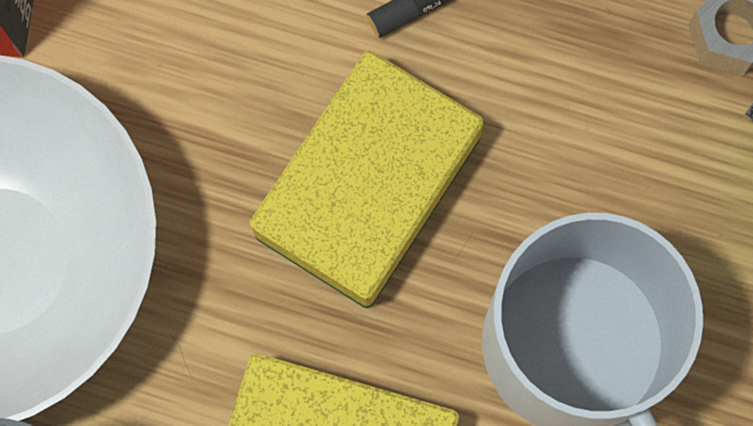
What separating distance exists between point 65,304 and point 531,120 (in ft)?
0.822

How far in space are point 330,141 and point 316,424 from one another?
13.6 cm

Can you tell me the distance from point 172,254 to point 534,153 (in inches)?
7.42

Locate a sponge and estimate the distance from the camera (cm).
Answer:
(367,178), 67.6 cm

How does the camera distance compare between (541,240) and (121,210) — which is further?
(121,210)

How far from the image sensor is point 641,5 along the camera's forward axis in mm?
727

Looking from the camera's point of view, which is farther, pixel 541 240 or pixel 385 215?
pixel 385 215

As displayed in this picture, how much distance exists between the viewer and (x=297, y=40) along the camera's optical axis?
725 millimetres

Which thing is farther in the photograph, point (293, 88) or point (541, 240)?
point (293, 88)

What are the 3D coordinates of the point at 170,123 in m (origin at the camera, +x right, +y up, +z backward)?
(-0.105, 0.046, -0.716)

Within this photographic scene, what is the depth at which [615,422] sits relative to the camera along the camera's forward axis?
2.059 ft

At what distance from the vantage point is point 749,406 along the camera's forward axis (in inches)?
26.71

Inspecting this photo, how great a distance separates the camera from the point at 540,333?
684 mm

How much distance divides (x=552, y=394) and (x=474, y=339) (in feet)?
0.152

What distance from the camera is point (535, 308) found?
2.254ft

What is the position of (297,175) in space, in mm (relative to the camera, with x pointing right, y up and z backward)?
(-38, 18, -677)

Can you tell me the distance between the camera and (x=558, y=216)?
0.702m

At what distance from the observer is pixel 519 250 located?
2.001 ft
